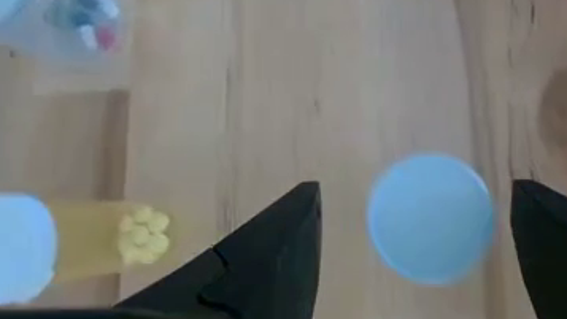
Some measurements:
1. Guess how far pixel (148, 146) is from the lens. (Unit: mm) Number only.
199
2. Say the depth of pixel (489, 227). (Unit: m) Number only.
0.100
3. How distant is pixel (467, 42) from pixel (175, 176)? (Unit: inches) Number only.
4.4
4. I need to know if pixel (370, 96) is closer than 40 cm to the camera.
Yep
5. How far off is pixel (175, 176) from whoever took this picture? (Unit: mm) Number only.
194
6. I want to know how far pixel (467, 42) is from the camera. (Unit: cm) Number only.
15.9
